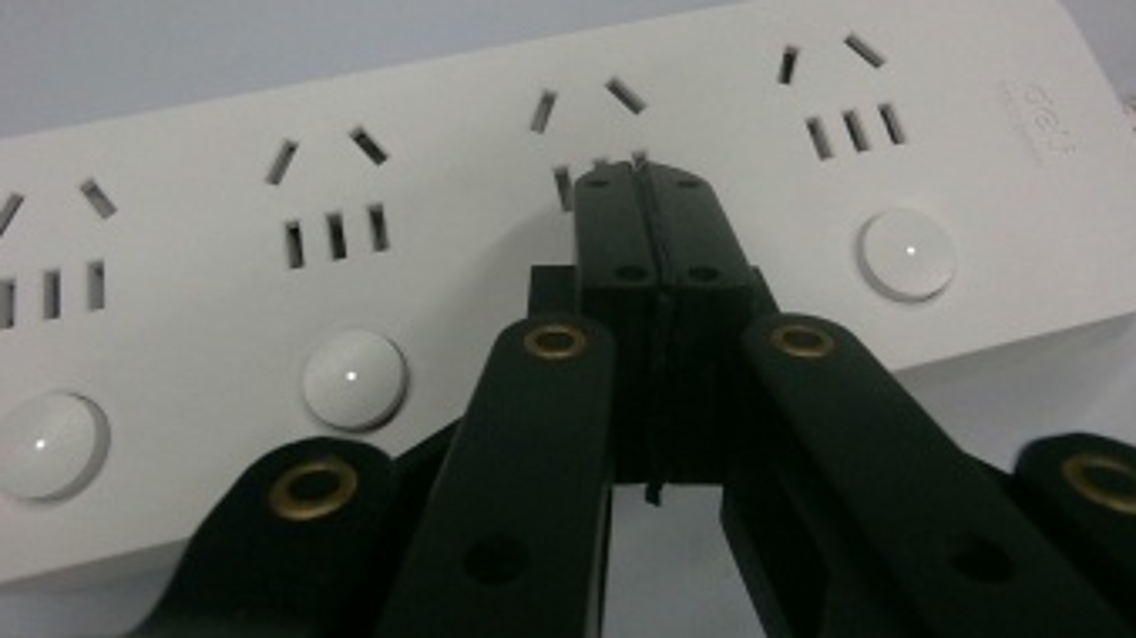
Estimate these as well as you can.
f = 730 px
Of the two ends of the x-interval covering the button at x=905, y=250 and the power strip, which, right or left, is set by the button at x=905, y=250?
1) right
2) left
1
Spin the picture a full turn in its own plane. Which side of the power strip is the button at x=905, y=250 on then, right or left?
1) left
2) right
2
